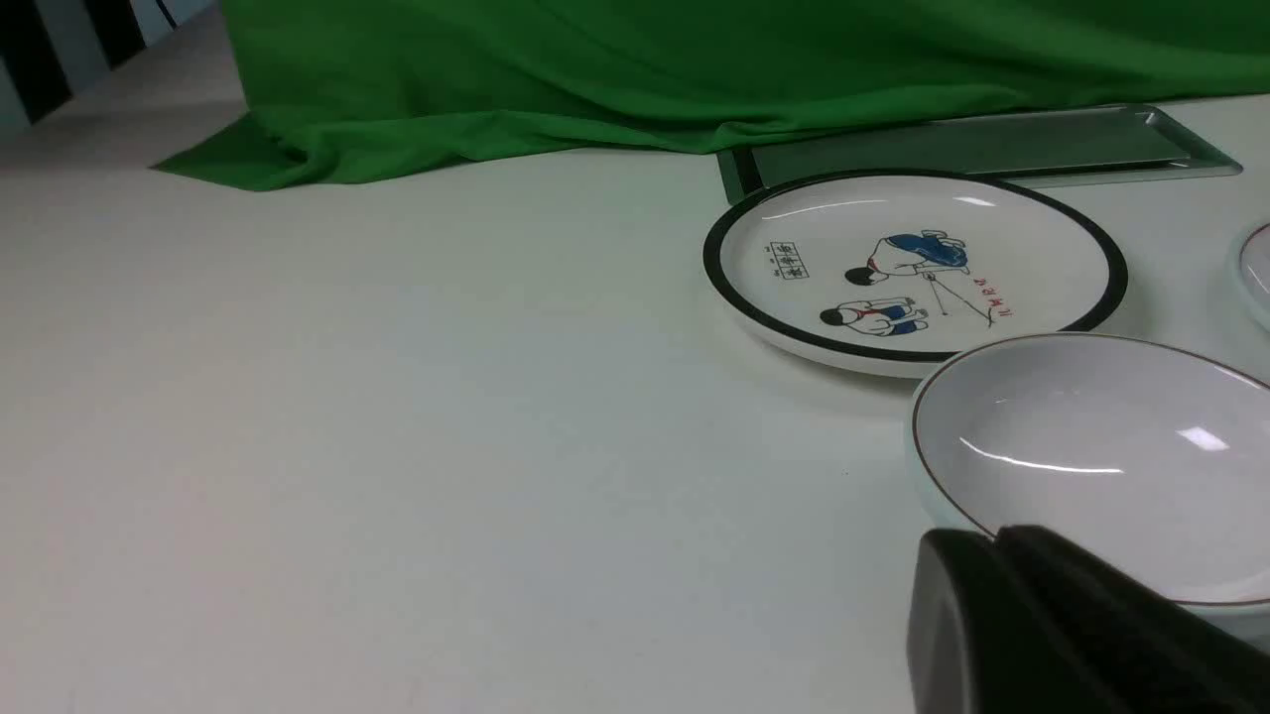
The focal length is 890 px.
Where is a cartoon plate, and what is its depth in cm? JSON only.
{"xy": [879, 269], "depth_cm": 45.0}
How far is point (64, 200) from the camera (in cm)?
62.2
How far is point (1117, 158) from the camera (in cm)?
54.6
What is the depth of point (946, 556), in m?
0.107
